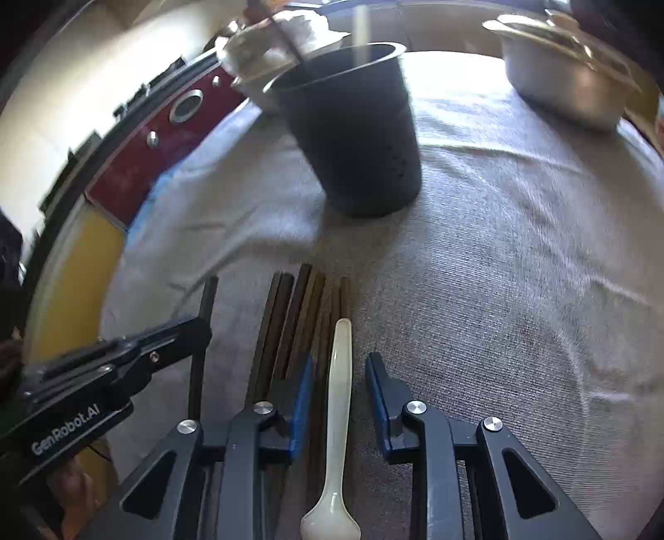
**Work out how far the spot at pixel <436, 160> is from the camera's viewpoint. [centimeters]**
It's about 17.4 cm away.

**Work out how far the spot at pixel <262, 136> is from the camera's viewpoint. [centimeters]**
It's about 29.7 cm away.

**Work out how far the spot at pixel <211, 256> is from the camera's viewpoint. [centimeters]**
It's about 21.5 cm away.

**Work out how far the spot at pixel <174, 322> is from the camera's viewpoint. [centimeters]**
It's about 11.3 cm away.

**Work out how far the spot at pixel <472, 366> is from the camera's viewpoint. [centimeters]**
It's about 11.2 cm away.

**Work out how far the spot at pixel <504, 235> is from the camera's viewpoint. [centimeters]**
It's about 13.2 cm away.

